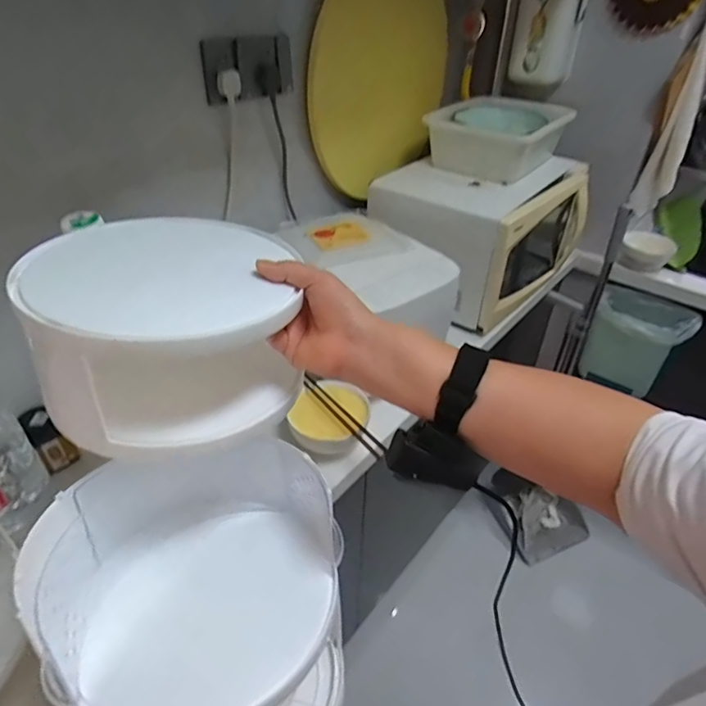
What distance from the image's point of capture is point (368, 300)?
0.821 metres

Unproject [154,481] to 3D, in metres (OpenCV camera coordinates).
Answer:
(-0.200, 0.129, 0.500)

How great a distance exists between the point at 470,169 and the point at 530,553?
1.151m

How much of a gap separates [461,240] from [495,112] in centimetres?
38.3

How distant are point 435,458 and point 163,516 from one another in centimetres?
28.4

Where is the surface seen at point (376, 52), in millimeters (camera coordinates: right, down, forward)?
(56, -717, 1188)

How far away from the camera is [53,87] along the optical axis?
69.0 cm

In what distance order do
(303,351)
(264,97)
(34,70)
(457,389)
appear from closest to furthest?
(457,389)
(303,351)
(34,70)
(264,97)

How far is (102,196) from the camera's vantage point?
0.762 meters

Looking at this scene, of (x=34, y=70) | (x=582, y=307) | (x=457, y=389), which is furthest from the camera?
(x=582, y=307)

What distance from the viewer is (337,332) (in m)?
0.411

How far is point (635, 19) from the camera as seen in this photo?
1024 millimetres

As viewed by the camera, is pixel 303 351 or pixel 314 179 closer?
pixel 303 351

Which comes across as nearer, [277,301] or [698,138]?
[277,301]

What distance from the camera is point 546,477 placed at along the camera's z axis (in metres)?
0.386

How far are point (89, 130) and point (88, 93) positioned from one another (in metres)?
0.049

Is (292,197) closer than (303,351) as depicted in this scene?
No

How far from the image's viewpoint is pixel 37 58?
2.197 feet

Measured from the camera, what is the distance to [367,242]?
2.914 ft

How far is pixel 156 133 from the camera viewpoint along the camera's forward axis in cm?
76.2

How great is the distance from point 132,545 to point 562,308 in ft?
3.655

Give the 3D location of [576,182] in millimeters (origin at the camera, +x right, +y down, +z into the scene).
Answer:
(485, -371, 1082)

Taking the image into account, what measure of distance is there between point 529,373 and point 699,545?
0.529 ft
